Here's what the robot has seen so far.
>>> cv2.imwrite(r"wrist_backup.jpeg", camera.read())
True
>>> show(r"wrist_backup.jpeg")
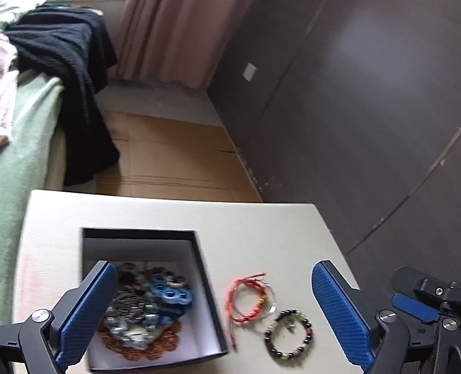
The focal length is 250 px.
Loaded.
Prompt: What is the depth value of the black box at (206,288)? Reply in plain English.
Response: Roughly 7.6 inches.

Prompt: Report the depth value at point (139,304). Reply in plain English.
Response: Close to 7.1 inches.

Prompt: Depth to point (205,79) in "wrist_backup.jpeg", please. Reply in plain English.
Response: 62.1 inches from the camera.

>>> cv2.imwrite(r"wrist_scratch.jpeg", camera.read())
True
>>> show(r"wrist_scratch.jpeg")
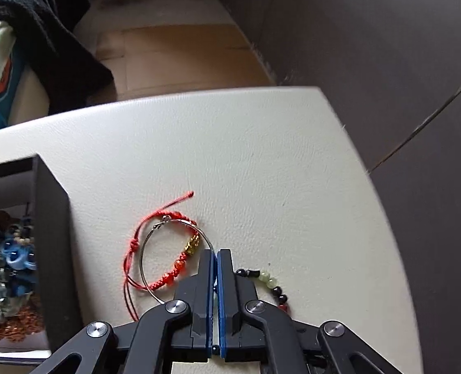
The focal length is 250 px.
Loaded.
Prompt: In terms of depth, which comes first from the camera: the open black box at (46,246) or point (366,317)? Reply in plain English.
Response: It's the open black box at (46,246).

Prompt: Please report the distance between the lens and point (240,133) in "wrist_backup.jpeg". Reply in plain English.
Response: Around 51.5 inches.

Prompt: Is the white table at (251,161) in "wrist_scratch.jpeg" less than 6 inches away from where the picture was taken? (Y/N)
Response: N

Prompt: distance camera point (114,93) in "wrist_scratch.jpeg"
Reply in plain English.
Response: The camera is 29.8 inches from point (114,93) in "wrist_scratch.jpeg".

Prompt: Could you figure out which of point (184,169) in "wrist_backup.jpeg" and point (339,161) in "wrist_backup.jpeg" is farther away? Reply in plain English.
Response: Point (184,169) in "wrist_backup.jpeg" sits farther back.

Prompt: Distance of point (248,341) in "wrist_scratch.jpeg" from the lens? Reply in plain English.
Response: It's 2.7 inches away.

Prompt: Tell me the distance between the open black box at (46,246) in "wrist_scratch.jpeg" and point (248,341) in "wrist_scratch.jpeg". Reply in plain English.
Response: Estimated: 4.3 inches.

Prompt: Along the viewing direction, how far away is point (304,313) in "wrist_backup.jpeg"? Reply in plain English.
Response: 10.8 inches from the camera.

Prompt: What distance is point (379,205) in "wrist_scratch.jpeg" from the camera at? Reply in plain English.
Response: It's about 8.5 inches away.

